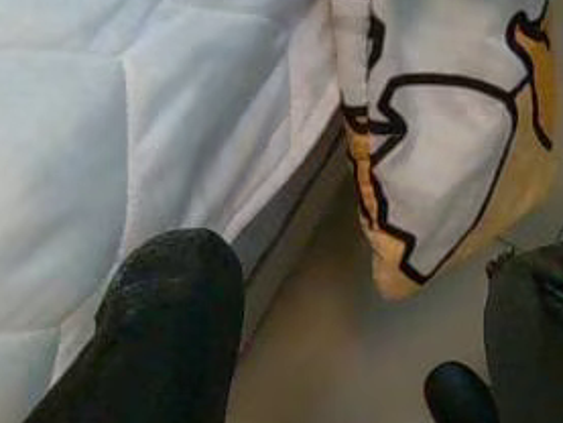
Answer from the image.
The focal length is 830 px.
Measure the straight-line distance from pixel (x=177, y=249) to pixel (x=131, y=232).
(A) 0.24 m (B) 0.82 m (C) 0.45 m
A
Measure the straight-line distance from pixel (x=212, y=92) to pixel (x=389, y=356).
(A) 0.10 m (B) 0.18 m (C) 0.59 m (D) 0.33 m
C
Measure the straight-line distance from pixel (x=88, y=123) to pixel (x=488, y=51).
(A) 0.20 m (B) 0.44 m (C) 0.30 m
A
How far off is pixel (x=61, y=332) from whoever took this picture?
(A) 0.12 m (B) 0.31 m (C) 0.19 m (D) 0.07 m
B
